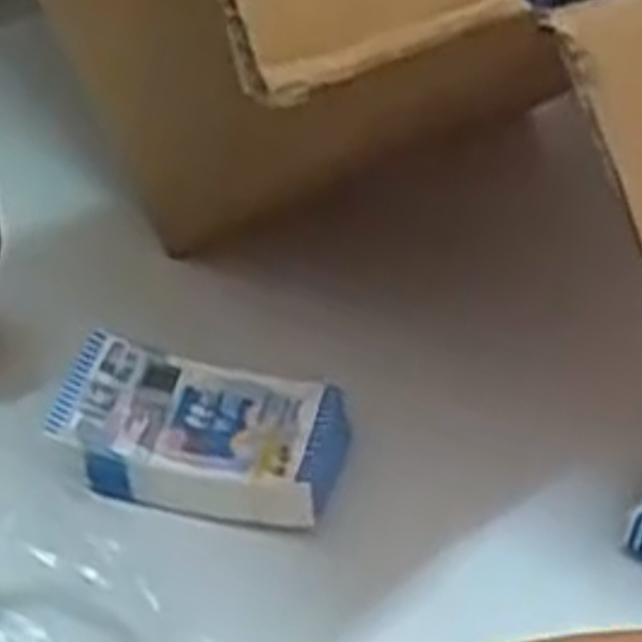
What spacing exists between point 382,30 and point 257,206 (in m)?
0.302

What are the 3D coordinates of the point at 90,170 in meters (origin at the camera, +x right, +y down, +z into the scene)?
(-0.120, -0.079, 0.767)

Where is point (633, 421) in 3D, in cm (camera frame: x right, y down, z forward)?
(16.8, 5.5, 81.4)

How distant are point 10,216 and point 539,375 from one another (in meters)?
0.302

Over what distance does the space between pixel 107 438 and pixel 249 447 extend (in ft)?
0.181

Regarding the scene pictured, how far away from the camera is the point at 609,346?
30.45 inches

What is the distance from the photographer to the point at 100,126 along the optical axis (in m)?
0.733

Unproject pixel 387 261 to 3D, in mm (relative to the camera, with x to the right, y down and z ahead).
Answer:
(33, -30, 765)

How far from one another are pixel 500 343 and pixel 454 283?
50 millimetres

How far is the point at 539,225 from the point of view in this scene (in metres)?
0.710

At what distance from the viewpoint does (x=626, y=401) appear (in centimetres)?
80.4

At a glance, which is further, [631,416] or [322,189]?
[631,416]

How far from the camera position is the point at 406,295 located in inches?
30.86

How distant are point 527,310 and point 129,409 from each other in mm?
265

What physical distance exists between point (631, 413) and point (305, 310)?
0.184 m

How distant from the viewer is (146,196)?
0.761 metres

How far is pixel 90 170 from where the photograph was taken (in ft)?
2.517

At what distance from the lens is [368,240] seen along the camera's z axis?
0.752 metres

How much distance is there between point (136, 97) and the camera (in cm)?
70.8
